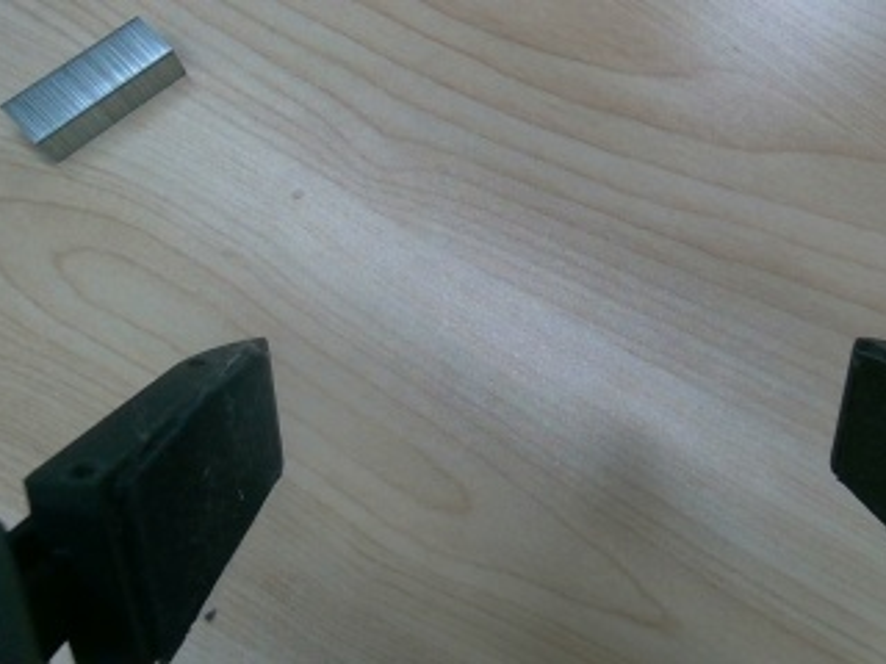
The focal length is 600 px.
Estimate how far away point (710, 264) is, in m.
0.15
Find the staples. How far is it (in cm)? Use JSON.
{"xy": [92, 87], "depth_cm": 13.2}
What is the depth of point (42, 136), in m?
0.13
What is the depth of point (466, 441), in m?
0.13
